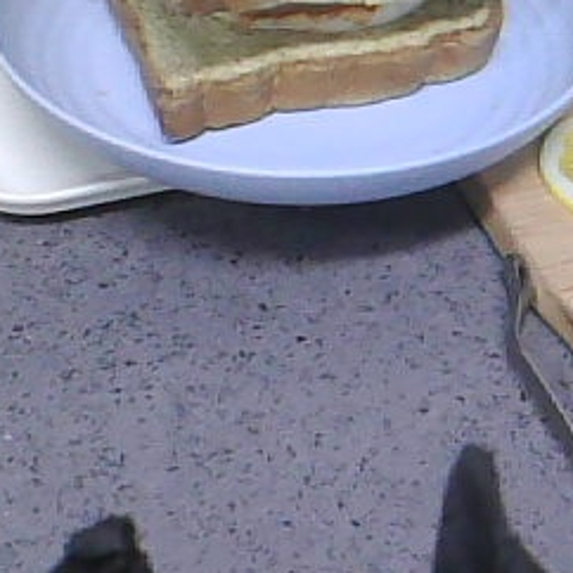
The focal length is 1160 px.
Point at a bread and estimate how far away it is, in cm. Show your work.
Position in the image: (211, 74)
Edge pixels: (127, 35), (453, 80)
Size in pixels = sqrt((453 - 127)**2 + (80 - 35)**2) = 329 px
True size ~ 11.8 cm
Distance = focal length * true size / size in pixels = 1160 * 11.8 / 329 = 41.6 cm
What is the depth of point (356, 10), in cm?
40.6
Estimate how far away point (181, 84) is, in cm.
39.0
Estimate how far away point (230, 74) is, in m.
0.393
